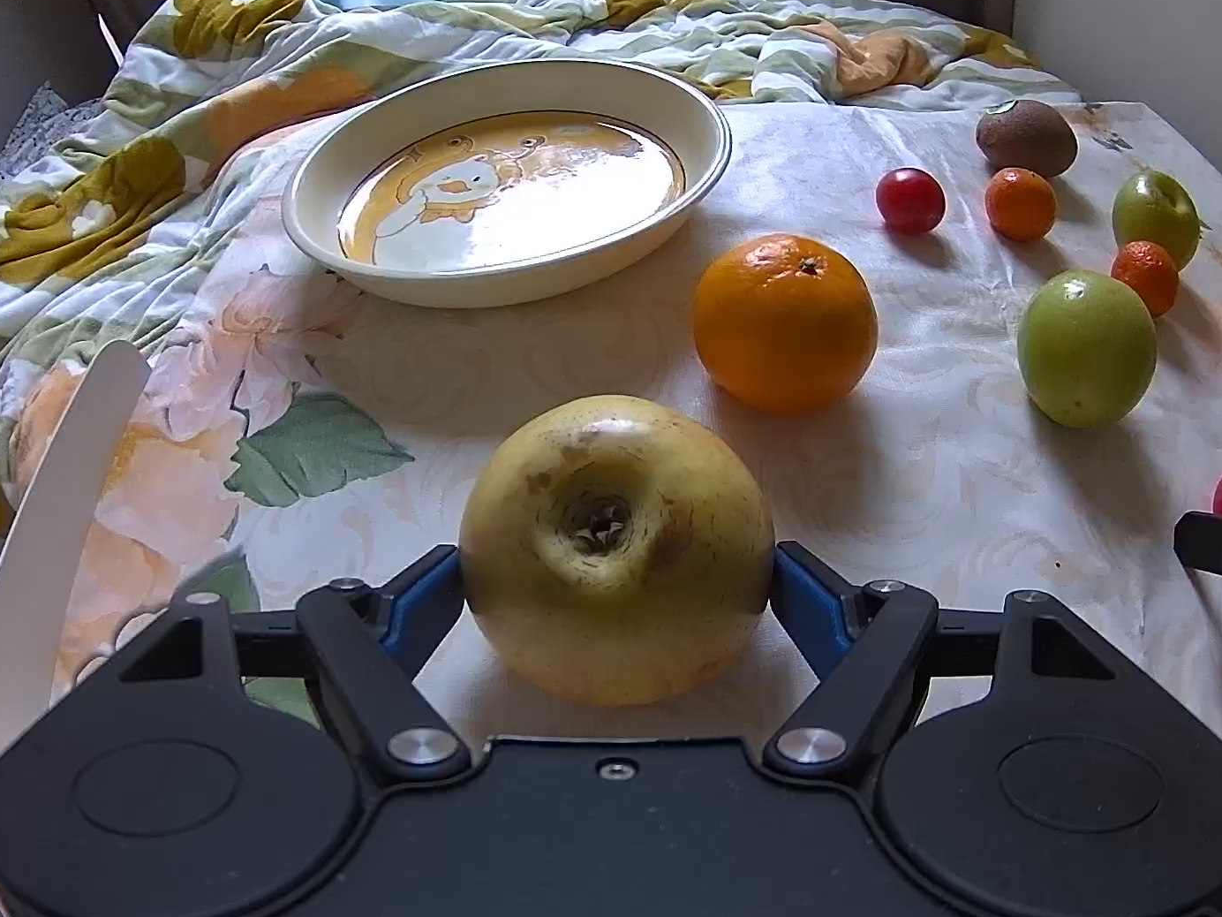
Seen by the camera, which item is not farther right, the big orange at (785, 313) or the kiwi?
the big orange

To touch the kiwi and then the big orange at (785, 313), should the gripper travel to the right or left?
left

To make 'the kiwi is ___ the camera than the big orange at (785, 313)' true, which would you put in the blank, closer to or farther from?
farther from

